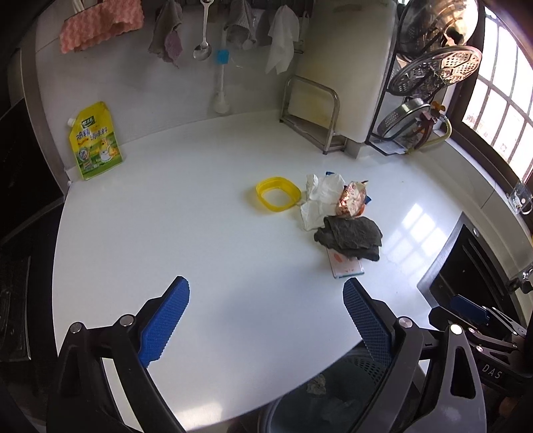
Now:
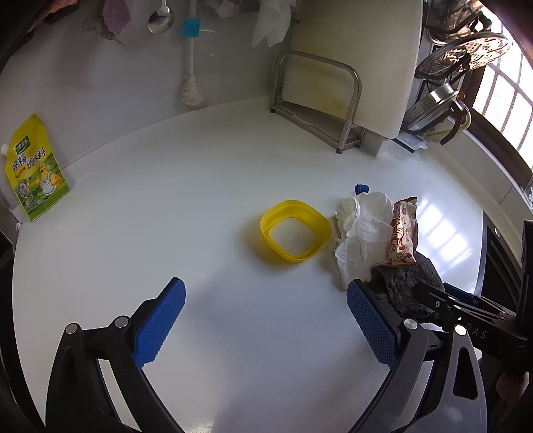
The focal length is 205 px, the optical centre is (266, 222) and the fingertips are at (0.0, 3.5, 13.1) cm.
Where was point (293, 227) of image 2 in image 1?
[278, 193]
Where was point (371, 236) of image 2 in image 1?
[326, 199]
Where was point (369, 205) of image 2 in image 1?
[328, 181]
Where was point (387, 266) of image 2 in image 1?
[334, 217]
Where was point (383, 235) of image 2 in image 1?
[335, 199]
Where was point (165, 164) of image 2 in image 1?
[199, 151]
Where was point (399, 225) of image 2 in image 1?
[347, 194]
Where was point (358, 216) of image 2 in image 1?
[316, 186]
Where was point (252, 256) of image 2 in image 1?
[248, 205]
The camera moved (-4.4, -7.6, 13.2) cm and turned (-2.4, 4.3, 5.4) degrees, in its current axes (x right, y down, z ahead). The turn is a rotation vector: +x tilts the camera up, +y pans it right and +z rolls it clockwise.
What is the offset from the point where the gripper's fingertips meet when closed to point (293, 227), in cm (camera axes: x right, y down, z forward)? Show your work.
Match in image 1: (278, 193)
Lens distortion: small
Corrected for the turn = (278, 193) rotated by (2.4, -4.3, -5.4) degrees = (259, 184)
Shift in y = 184 − 227 = -43 px
Pixels from centre = 184 − 222 = -38 px
Depth = (focal length × move down − pixels from centre × move ahead) / shift = (205 × (-7.6) − (-38) × 13.2) / (-43) = (-1558 − (-501.6)) / (-43) = -1056.4 / (-43) = 24.6 cm
Right of the camera = (x − centre x) × depth / focal length = (293 − 266) × 24.6 / 205 = 3.2 cm
Down from the camera = (y − centre y) × depth / focal length = (227 − 222) × 24.6 / 205 = 0.6 cm
Offset = (right, down, depth) − fingertips = (3.2, 0.6, 24.6) − (0.0, 3.5, 13.1) = (3.2, -2.9, 11.5) cm
Between the fingers? no
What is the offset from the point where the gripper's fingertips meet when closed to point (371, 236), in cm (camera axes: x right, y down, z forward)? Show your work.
Match in image 1: (326, 199)
Lens distortion: too large to triangulate
Depth by eye ≈ 20.0 cm
Right of the camera ≈ 11.4 cm
Down from the camera ≈ 1.5 cm
Offset = (right, down, depth) − fingertips = (11.4, 1.5, 20.0) − (0.0, 3.5, 13.1) = (11.4, -2.0, 6.9) cm
Between the fingers? no
